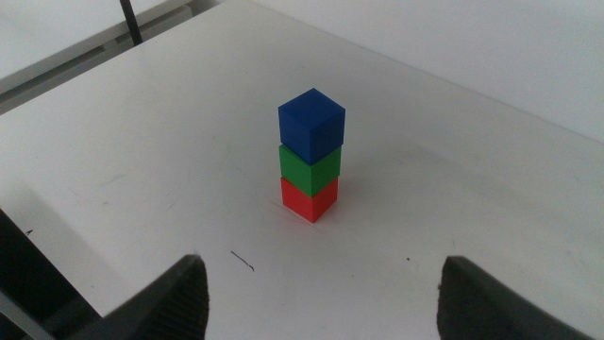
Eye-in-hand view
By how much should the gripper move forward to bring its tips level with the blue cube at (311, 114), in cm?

31.0

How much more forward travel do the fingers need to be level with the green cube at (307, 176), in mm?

330

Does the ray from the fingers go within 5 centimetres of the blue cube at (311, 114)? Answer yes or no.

Yes.

